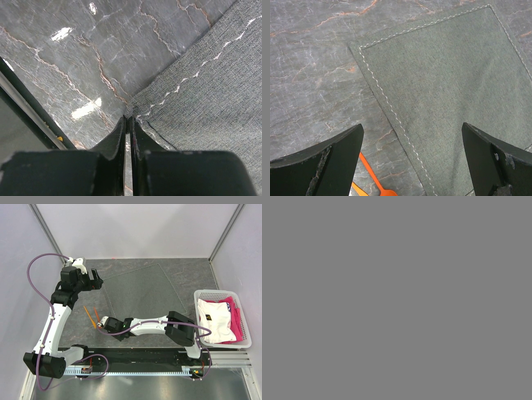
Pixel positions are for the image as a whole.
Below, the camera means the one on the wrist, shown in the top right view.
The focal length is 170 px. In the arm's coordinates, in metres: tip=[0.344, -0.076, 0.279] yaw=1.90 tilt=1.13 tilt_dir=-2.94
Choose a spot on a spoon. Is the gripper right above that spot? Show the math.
Spoon: pixel (383, 194)
Going straight down, the gripper lands at: (384, 140)
Offset right in the picture ≈ -0.001 m
Offset up in the picture ≈ -0.116 m
Picture right, in the arm's axes = (cos(yaw), sin(yaw)) = (cos(1.90), sin(1.90)) = (-0.323, 0.946)
Picture up, in the arm's axes = (-sin(yaw), cos(yaw)) = (-0.946, -0.323)
Move = offset right × picture right + offset up × picture up = -0.001 × (-0.323, 0.946) + (-0.116) × (-0.946, -0.323) = (0.110, 0.037) m
Target = tip + move = (0.344, -0.076) + (0.110, 0.037) = (0.454, -0.039) m
Length of the move = √(0.110² + 0.037²) = 0.116 m
Lined up (within 0.02 m)? 0.116 ≥ 0.02, so no
